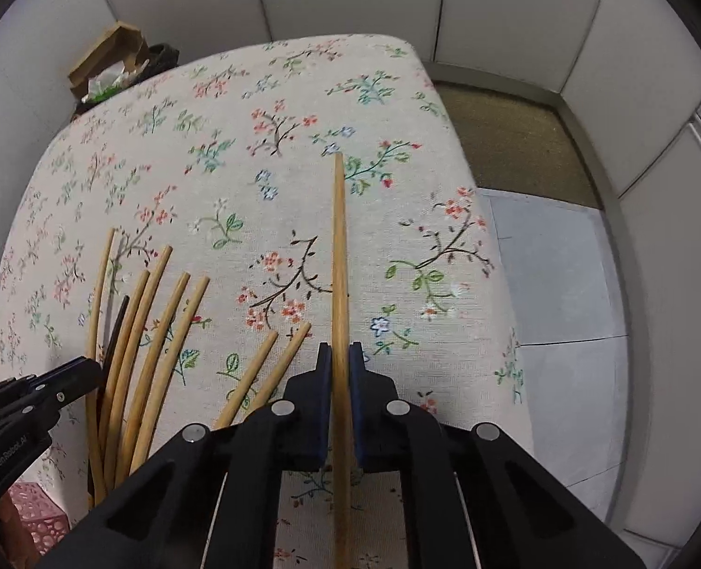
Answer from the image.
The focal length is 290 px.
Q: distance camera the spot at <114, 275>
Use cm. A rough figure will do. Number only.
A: 15
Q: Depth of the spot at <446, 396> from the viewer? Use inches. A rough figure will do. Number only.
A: 5
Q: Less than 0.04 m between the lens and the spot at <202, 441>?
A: no
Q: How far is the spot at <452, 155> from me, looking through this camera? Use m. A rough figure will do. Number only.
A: 0.16
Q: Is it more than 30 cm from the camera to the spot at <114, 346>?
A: no
